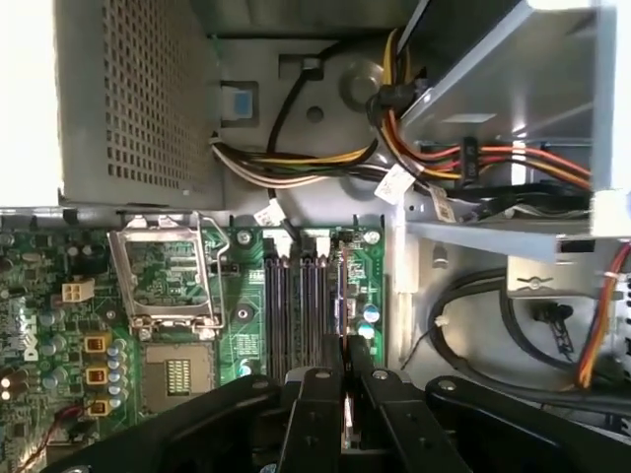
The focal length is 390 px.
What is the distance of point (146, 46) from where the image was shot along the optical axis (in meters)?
0.117

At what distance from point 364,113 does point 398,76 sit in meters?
0.044

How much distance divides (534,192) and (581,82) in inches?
3.82

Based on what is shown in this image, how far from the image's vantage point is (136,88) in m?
0.110

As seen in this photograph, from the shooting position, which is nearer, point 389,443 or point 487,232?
point 389,443

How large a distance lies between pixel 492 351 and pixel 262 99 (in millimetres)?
209

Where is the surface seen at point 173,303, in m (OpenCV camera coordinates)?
(-0.081, 0.035, 0.219)

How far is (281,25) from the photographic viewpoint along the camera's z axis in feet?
0.687

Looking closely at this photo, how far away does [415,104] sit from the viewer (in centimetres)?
15.7

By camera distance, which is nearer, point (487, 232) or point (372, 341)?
point (487, 232)

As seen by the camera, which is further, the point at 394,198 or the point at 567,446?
the point at 394,198

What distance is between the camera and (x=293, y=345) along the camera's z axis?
0.716 feet

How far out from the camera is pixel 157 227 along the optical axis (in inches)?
7.64

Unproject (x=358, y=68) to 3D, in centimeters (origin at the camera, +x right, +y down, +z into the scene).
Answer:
(2.4, -10.0, 22.4)

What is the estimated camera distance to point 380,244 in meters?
0.223

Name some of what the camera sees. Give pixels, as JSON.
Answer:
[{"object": "ram", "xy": [343, 296]}]

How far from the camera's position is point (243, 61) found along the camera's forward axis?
8.74 inches

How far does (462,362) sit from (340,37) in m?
0.203
